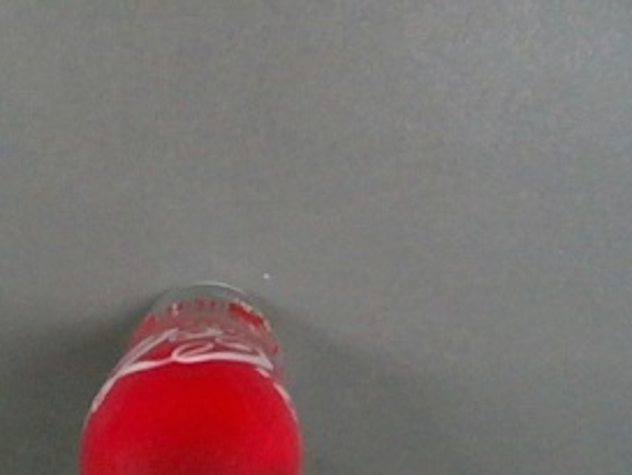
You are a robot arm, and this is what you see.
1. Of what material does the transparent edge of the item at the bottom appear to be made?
Clear plastic or glass
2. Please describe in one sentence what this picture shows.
The picture shows a rounded red object with white script and a clear edge, which resembles a soft drink bottle, against a plain grey surface.
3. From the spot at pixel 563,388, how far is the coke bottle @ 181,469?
It comes to 7.7 in.
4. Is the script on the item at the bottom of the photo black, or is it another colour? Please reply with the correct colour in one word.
White
